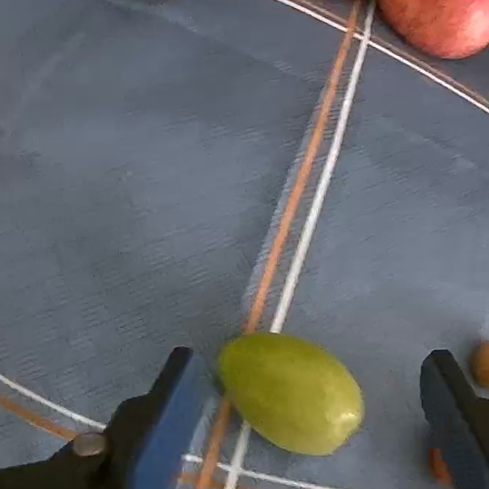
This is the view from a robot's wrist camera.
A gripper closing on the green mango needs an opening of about 5.1 centimeters.
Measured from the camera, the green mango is 13.6 centimeters away.
